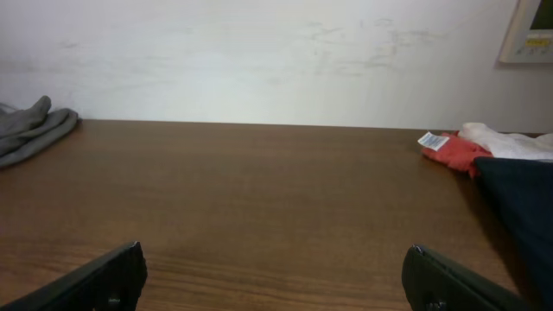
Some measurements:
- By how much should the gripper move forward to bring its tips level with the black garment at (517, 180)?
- about 0.254 meters
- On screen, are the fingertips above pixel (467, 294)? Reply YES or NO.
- YES
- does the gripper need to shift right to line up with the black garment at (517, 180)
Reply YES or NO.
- YES
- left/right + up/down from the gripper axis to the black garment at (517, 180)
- 0.323 meters right, then 0.114 meters down
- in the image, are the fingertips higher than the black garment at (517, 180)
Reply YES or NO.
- NO
